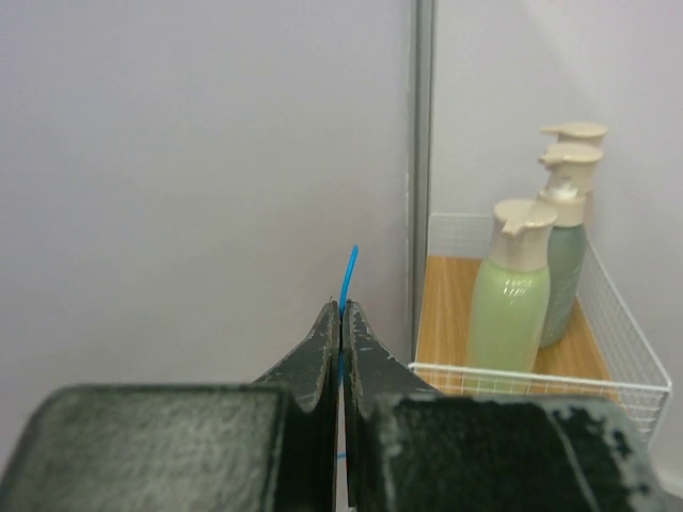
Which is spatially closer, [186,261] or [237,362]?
[186,261]

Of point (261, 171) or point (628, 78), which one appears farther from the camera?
point (628, 78)

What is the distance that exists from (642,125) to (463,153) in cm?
23.6

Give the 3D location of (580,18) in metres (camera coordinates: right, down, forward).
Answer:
(0.292, -0.300, 0.521)

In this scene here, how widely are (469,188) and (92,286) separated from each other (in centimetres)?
56.6

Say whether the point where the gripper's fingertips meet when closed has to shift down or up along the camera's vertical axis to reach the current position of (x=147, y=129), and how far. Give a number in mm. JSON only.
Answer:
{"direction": "up", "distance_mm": 109}

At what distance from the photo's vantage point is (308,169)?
1.509 ft

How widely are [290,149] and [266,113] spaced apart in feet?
0.164

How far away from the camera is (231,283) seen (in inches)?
15.35

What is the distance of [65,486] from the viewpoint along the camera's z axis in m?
0.029

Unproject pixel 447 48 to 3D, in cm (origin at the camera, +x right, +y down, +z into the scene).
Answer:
(14.5, -30.5, 60.7)

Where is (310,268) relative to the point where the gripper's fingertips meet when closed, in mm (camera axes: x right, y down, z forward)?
(-43, -6, 351)

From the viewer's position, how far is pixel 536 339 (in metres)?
0.370

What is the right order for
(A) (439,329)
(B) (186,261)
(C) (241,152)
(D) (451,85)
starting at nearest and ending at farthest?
(B) (186,261) < (C) (241,152) < (A) (439,329) < (D) (451,85)

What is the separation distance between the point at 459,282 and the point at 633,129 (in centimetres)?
30.2

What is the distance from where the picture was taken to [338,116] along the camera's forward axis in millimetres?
488

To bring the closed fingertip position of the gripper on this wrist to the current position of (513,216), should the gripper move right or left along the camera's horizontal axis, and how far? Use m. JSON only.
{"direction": "right", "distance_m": 0.131}

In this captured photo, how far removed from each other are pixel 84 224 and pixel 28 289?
0.050 meters

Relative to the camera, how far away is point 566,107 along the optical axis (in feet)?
1.864

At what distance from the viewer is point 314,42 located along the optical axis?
0.424 meters

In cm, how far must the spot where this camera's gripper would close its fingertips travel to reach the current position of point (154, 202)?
21.9

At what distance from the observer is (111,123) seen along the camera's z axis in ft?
0.880

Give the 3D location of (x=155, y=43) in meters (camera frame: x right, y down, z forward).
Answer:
(-0.131, -0.146, 0.282)

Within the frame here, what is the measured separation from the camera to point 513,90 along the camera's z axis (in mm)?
591

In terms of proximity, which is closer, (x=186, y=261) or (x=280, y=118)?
(x=186, y=261)

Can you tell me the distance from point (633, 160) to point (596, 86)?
0.112 metres

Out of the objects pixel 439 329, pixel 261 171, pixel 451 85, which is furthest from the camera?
pixel 451 85
